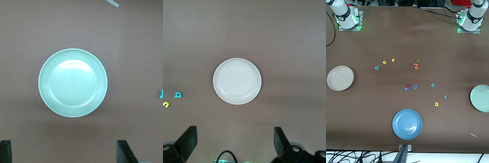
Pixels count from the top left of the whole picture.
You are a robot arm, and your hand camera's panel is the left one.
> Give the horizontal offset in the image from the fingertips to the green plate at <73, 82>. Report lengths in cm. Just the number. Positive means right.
0.2
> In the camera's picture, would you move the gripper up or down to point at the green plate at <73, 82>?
up
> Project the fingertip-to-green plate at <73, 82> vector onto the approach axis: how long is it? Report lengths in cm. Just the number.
36.8
